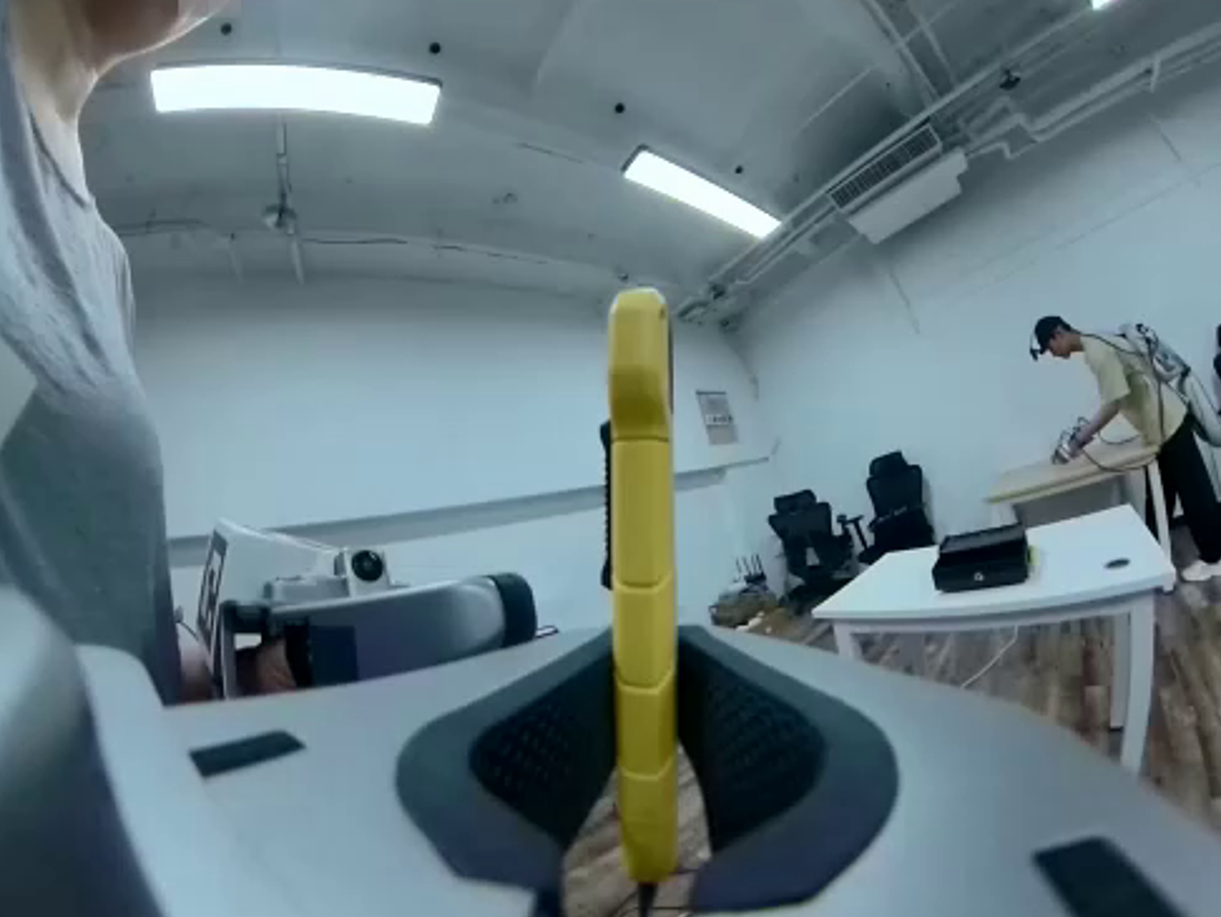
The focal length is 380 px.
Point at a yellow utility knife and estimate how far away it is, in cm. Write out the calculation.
Location: (641, 556)
Endpoints: (611, 593), (674, 591)
Size in pixels = √((674 − 611)² + (593 − 591)²) = 63 px
True size ≈ 1.5 cm
Distance from the camera = focal length × true size / size in pixels = 380 × 1.5 / 63 = 9.0 cm
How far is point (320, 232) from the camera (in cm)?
160.7
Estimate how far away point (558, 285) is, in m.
2.798
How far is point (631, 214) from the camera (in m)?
2.466
